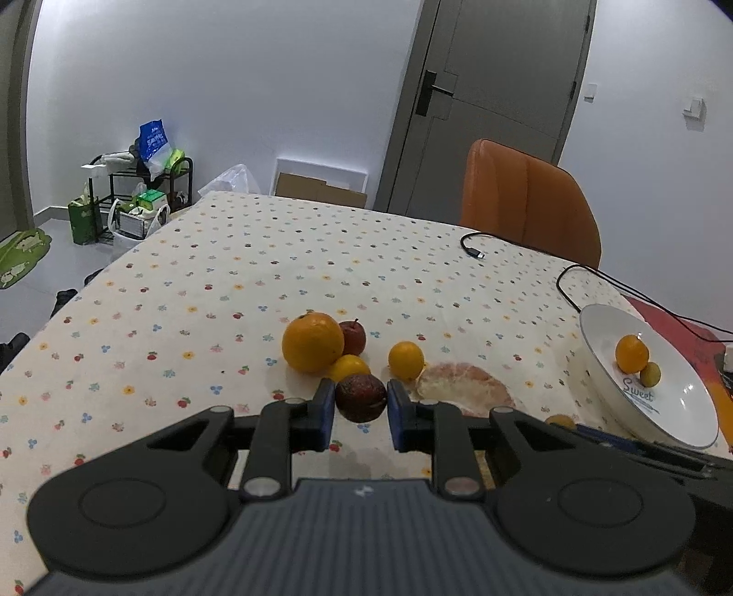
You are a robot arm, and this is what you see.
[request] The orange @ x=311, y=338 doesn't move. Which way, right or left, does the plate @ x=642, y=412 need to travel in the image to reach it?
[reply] Left
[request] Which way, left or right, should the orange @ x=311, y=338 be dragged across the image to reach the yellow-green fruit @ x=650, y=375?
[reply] Right
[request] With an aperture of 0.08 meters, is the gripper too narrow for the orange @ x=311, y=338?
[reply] No
